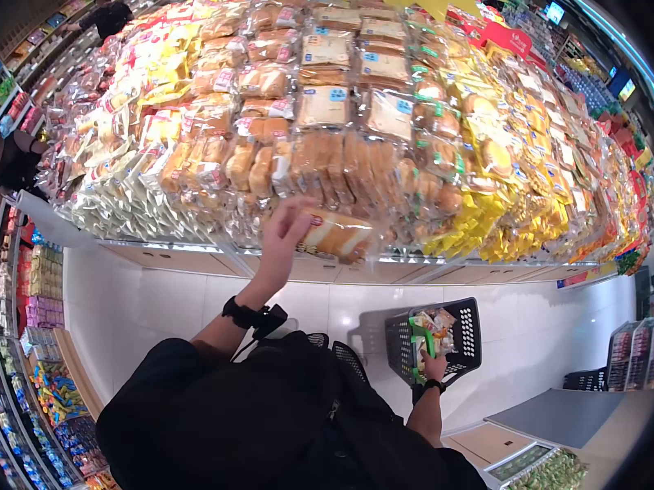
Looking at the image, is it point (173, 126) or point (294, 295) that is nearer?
point (173, 126)

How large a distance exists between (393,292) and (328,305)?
0.420 m

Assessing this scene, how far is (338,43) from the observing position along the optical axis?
0.496 meters

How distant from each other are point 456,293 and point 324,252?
62.96 inches

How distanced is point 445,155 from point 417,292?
125.0 centimetres

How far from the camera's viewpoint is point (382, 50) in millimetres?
513

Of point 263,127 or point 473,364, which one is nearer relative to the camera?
point 263,127

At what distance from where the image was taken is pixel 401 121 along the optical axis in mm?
515

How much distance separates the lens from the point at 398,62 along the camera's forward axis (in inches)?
19.65

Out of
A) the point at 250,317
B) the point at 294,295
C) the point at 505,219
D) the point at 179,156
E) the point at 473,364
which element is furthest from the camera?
the point at 294,295

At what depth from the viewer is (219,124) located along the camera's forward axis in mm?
495

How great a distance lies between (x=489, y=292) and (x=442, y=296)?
1.639 feet

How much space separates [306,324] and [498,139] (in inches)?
52.64

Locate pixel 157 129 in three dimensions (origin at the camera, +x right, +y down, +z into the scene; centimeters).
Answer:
(-43.4, -30.1, 49.2)

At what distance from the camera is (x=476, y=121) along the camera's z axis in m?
0.466

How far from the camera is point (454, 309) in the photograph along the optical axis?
1.214 metres

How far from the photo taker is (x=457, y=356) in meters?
1.131

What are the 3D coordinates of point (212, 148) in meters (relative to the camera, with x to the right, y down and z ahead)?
(-0.243, -0.209, 0.473)

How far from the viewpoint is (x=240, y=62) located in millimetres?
503

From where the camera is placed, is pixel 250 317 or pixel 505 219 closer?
pixel 250 317

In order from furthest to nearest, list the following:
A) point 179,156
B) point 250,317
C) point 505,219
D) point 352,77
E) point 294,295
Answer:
point 294,295 → point 505,219 → point 352,77 → point 179,156 → point 250,317

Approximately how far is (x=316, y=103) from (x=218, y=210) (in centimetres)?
34.0

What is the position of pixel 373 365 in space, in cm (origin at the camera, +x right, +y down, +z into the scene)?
(28.4, 70.6, 134.6)
